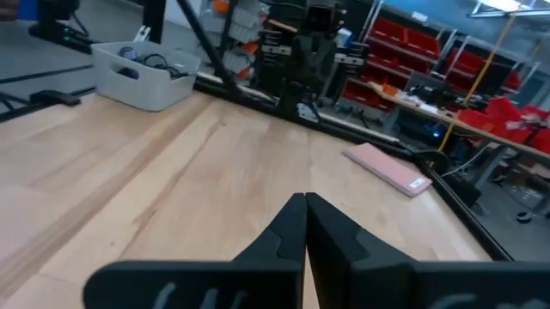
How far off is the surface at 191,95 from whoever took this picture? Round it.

Roughly 0.6 meters from the viewpoint.

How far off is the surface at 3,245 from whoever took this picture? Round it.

Roughly 0.2 meters from the viewpoint.

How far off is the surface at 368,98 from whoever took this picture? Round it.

Roughly 4.4 meters from the viewpoint.

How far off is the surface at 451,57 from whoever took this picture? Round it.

Roughly 4.2 meters from the viewpoint.

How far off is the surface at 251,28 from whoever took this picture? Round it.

Roughly 2.5 meters from the viewpoint.

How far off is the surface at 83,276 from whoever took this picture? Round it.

Roughly 0.2 meters from the viewpoint.

